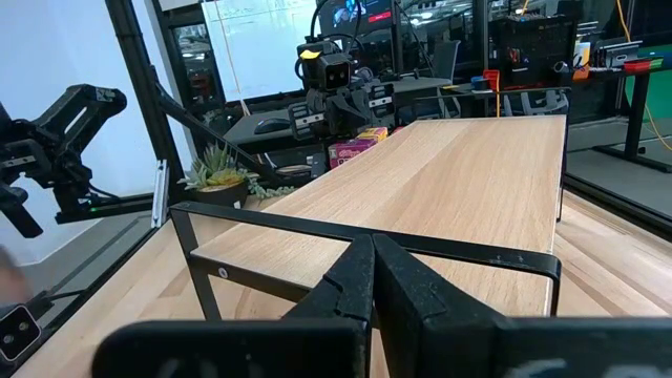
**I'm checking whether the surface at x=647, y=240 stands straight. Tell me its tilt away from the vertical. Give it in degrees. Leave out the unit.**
90

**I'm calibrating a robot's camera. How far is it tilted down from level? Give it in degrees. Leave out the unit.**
20

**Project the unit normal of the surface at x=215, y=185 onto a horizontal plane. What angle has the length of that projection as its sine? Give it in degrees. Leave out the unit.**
30

